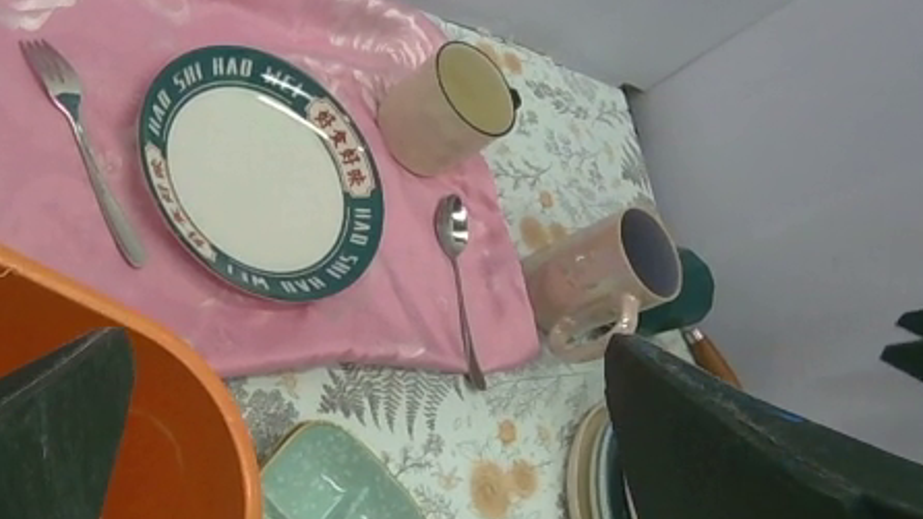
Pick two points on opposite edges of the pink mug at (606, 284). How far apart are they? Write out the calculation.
Real span: about 13.4 cm
Opposite edges: (536, 320), (675, 250)
Apparent span = sqrt((675 - 536)^2 + (320 - 250)^2) = 156 px
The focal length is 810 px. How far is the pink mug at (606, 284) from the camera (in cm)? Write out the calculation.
Distance from the camera = focal length * real span / apparent span = 810 * 13.4 / 156 = 69.6 cm
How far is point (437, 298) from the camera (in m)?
0.66
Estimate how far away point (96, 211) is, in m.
0.50
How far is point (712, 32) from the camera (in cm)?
95.1
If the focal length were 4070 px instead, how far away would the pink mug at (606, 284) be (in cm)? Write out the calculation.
Distance from the camera = focal length * real span / apparent span = 4070 * 13.4 / 156 = 349.6 cm
